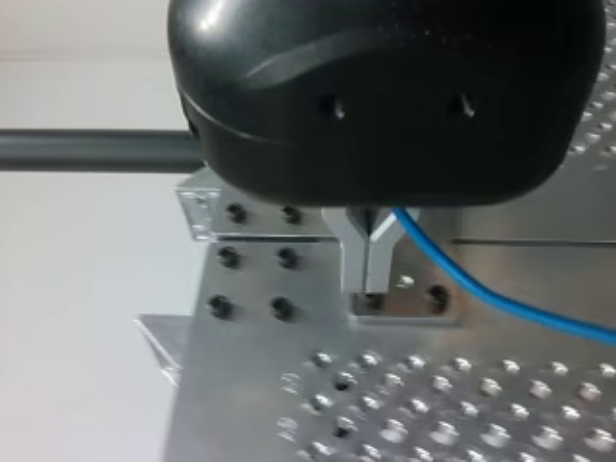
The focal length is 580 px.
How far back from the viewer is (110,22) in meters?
1.55

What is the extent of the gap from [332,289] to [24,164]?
0.846 feet

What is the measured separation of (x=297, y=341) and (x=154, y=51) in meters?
1.50

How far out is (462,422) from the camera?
232mm

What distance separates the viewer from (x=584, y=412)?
23.2cm

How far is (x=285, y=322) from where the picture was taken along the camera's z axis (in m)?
0.27

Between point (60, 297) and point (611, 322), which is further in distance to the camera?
point (60, 297)

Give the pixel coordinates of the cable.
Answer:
(526, 314)

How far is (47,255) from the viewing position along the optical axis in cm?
117.2

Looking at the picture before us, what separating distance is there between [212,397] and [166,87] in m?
1.39

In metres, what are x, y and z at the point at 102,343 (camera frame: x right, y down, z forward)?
(-0.355, 0.196, 1.021)

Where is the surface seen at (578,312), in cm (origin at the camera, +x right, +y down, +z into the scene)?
(12.3, 3.7, 26.3)

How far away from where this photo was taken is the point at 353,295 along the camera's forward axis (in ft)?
0.89

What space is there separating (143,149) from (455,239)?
22.4cm

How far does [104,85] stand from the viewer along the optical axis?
154.6 centimetres

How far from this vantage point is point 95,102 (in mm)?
1500

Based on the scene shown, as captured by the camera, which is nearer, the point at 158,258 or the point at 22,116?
the point at 158,258

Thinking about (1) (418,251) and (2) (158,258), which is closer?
(1) (418,251)
